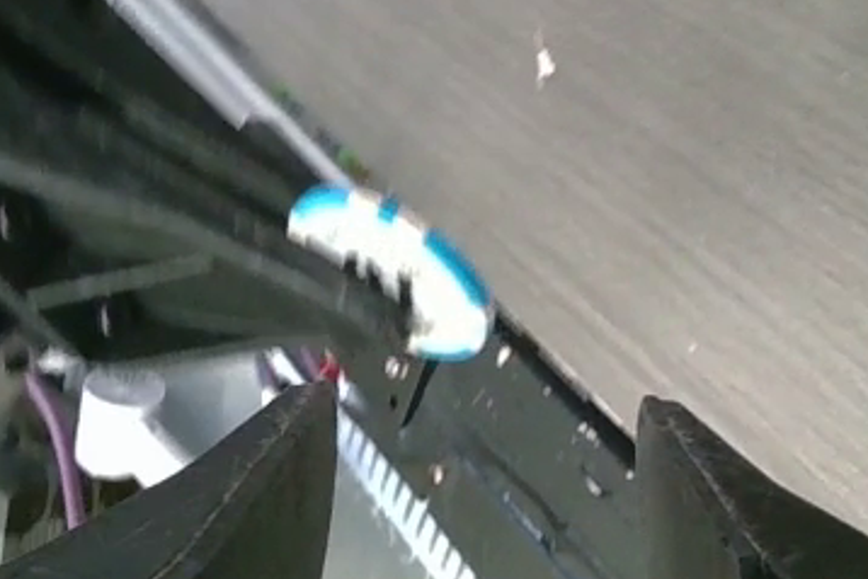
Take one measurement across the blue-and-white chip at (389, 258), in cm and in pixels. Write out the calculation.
True size ≈ 4.0 cm
Opposite edges: (315, 187), (483, 348)
Apparent size = √((483 - 315)² + (348 - 187)²) = 233 px
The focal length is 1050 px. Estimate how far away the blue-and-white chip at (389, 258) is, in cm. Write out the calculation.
Distance from the camera = focal length · true size / apparent size = 1050 · 4.0 / 233 = 18.0 cm
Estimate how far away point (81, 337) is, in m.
0.214
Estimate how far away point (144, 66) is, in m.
0.192
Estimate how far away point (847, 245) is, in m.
0.327
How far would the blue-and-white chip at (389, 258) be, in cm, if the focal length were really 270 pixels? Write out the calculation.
Distance from the camera = focal length · true size / apparent size = 270 · 4.0 / 233 = 4.6 cm
